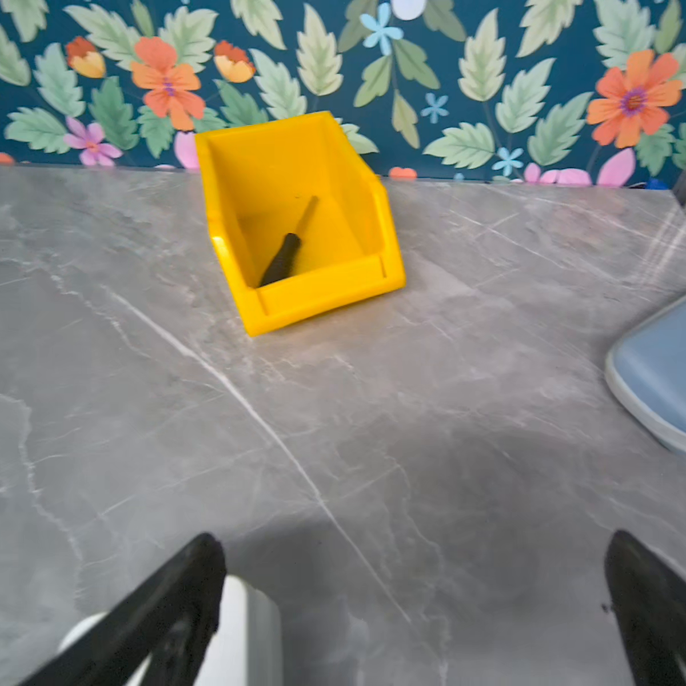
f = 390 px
left or right from the gripper to the black-handled screwdriver at <287, 255>:
Left.
Up/down (gripper camera) from the tool axis to the bin at <287, 155>:
Up.
tool tip to the bin at <287, 155> along axis:
32.1 cm.
axial distance tip to the black-handled screwdriver at <287, 255>:
25.8 cm.
the flat white box at <244, 623> above/below tool axis (wrist cam):
Down 6.7 cm.
